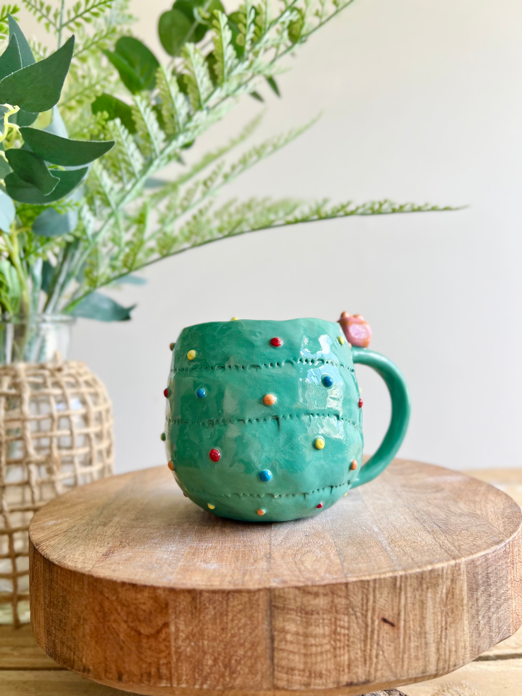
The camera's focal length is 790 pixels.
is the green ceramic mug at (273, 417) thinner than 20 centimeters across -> Yes.
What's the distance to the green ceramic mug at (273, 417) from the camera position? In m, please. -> Its depth is about 0.403 meters.
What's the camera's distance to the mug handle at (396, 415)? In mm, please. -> The mug handle at (396, 415) sits about 480 millimeters away.
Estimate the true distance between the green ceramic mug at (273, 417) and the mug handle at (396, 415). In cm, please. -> Best guess: 10.8 centimeters.
